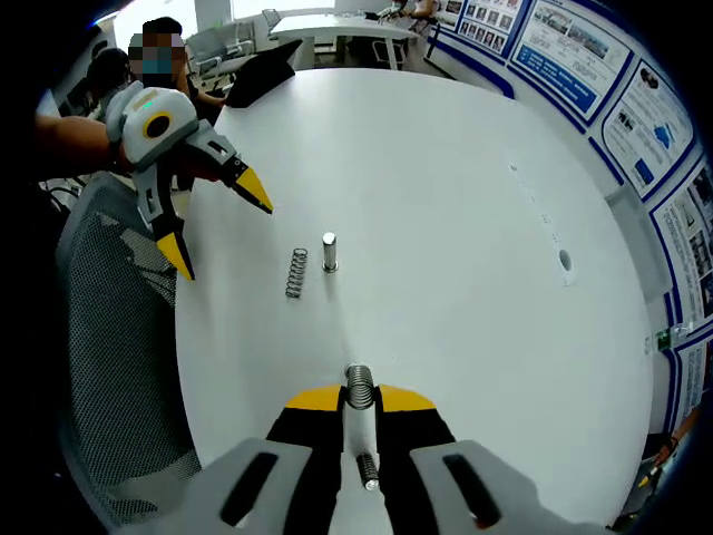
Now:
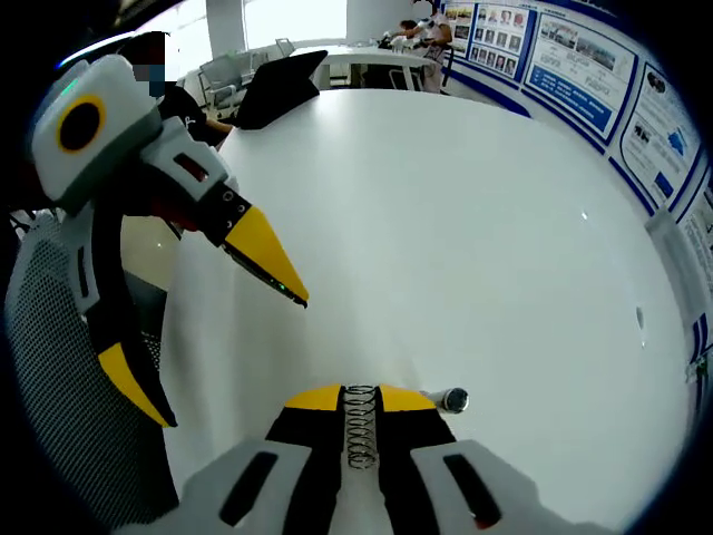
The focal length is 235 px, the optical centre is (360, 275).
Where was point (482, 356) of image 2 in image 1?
[380, 246]
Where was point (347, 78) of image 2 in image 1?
[332, 45]
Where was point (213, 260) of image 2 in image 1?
[219, 197]
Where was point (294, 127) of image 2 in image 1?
[273, 106]
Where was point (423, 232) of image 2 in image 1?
[351, 176]
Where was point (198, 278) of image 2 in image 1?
[209, 208]
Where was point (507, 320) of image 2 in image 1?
[402, 229]
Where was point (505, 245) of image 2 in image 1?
[412, 185]
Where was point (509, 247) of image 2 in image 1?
[416, 186]
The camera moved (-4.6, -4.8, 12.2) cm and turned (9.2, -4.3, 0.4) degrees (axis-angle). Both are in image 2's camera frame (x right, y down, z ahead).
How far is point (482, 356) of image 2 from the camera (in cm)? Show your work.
In image 1: (380, 246)
Lens distortion: too large to triangulate
Depth by eye ≈ 14.7 cm
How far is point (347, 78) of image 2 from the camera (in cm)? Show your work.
In image 1: (332, 45)
Lens distortion: too large to triangulate
Depth by eye ≈ 300.1 cm
